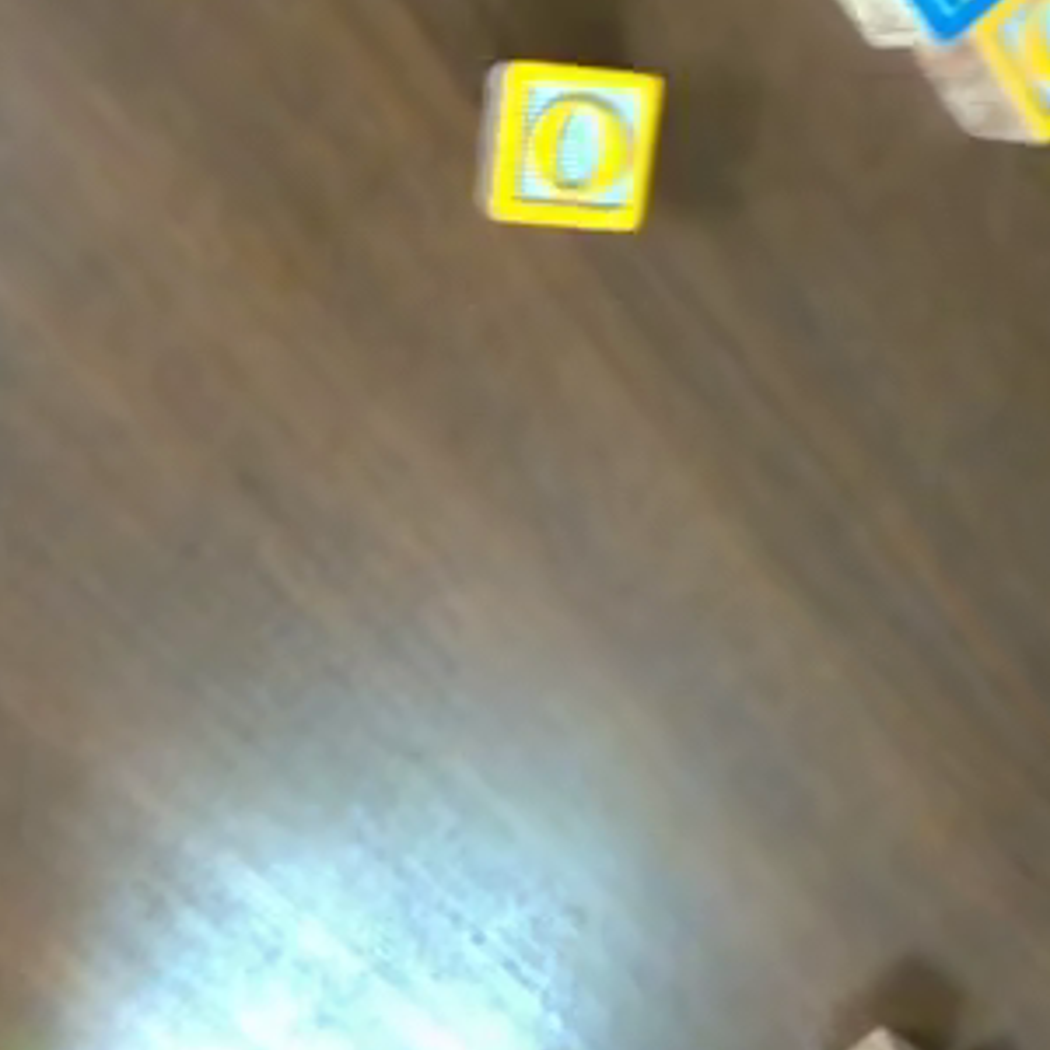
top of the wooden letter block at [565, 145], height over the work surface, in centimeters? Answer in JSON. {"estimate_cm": 3.5}
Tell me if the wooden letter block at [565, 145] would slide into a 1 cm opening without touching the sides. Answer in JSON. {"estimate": false}
